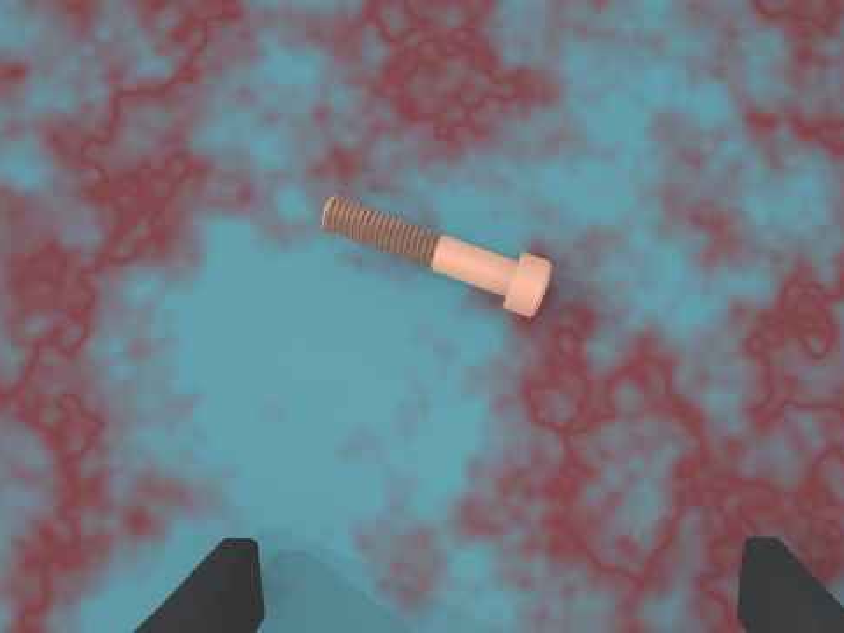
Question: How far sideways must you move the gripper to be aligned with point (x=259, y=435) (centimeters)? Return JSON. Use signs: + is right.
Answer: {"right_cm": -5.1}

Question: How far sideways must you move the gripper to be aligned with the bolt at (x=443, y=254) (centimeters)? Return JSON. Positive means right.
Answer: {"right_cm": -1.1}

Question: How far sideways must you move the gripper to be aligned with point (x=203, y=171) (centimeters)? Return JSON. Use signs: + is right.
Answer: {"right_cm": -6.4}

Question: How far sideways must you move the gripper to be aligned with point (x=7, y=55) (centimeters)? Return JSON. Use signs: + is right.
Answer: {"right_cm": -10.6}

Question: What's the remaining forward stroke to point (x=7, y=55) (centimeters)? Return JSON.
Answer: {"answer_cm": 3.2}

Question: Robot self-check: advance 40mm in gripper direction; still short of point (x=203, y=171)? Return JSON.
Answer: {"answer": false}

